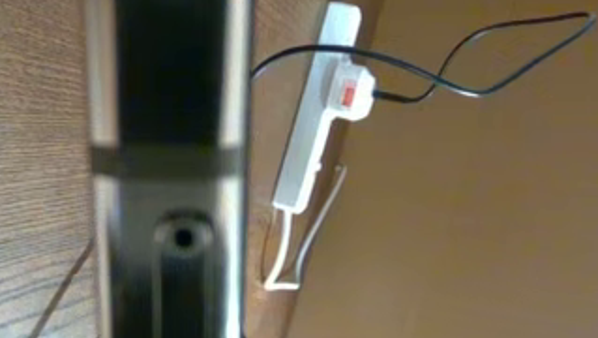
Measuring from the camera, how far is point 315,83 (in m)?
0.58

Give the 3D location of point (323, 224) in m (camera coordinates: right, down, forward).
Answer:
(0.033, 0.084, 0.973)

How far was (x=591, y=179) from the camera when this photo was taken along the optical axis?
90.0 cm

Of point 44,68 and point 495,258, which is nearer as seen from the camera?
point 44,68

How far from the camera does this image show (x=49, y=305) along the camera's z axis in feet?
0.78

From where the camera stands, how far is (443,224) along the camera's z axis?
93.7cm

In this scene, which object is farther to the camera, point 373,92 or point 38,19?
point 373,92

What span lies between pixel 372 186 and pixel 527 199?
21.0 centimetres

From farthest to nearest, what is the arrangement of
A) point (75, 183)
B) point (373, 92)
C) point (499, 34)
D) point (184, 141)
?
point (499, 34) → point (373, 92) → point (75, 183) → point (184, 141)

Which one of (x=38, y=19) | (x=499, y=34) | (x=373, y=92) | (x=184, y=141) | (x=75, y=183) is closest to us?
(x=184, y=141)

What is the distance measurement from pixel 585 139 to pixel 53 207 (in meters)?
0.83

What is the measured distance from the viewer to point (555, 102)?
0.91 metres

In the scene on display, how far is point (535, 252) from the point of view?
0.91m

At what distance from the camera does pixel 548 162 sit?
90.9 centimetres

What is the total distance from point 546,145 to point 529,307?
0.22m

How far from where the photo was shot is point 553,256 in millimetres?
909

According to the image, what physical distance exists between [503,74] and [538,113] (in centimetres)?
7.2

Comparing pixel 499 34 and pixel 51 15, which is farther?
pixel 499 34

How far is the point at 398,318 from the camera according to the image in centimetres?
95.1

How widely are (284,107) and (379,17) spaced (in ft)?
1.56

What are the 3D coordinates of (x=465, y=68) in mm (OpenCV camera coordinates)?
(236, -147, 929)

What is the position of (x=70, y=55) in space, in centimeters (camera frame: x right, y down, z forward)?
(-8.1, -4.0, 20.4)

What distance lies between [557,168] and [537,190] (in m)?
0.04
